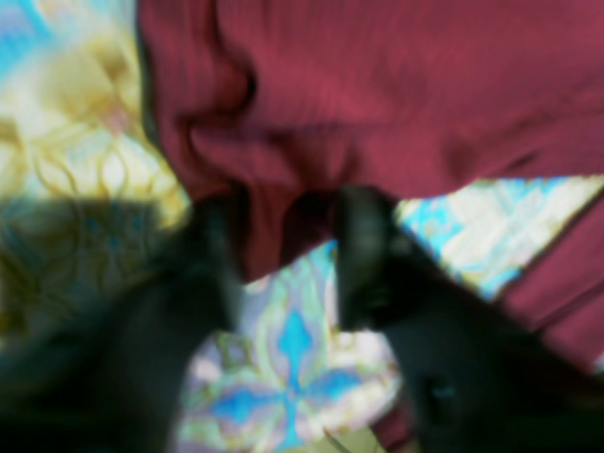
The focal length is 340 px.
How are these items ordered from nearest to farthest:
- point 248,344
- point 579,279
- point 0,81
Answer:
point 0,81, point 248,344, point 579,279

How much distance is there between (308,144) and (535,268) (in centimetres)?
12.3

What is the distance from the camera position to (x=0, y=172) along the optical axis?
0.09 metres

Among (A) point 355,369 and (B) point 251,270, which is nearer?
(B) point 251,270

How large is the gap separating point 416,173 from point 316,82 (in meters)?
0.05

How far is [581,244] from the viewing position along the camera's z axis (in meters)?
0.16

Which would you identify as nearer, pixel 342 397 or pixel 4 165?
pixel 4 165

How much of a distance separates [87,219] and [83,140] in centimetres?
2.2

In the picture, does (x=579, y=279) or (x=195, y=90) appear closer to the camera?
(x=195, y=90)

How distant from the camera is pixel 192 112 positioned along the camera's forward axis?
0.324 feet

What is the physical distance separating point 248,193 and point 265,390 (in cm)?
7.3

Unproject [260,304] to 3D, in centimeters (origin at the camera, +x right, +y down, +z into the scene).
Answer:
(-1.4, 2.8, 12.0)

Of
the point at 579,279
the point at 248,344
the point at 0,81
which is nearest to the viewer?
the point at 0,81

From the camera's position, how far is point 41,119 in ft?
0.30

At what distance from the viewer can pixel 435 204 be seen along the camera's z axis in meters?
0.14

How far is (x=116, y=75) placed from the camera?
0.317 feet

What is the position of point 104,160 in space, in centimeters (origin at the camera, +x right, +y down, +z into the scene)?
(-5.7, -1.9, 9.8)

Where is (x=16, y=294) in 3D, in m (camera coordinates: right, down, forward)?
(-0.080, 0.019, 0.095)

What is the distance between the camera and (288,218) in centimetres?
11.1

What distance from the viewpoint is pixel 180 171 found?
10.2cm

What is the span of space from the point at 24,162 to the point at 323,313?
4.09 inches

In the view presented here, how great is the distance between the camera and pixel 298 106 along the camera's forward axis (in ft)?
0.35

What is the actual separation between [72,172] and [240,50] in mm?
59
